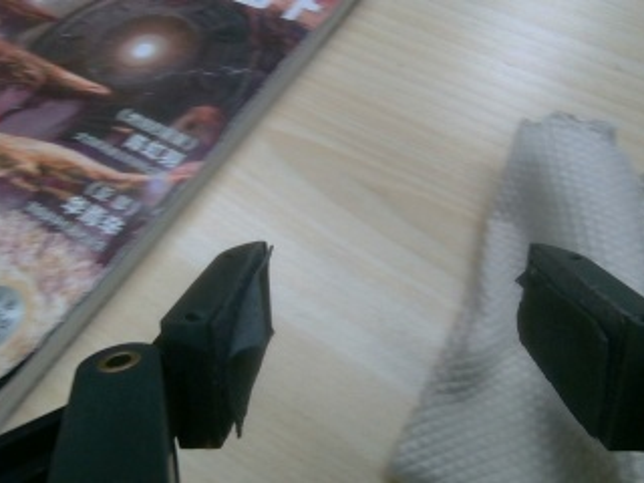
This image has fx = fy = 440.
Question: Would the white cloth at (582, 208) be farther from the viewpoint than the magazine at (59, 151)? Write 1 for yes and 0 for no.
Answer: 0

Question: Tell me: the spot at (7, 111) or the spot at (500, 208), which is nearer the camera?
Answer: spot at (500, 208)

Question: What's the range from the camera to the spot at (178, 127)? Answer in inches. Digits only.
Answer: 7.2

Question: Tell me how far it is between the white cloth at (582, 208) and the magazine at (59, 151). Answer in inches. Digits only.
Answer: 7.6

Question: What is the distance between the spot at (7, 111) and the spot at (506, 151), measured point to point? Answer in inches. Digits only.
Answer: 8.3

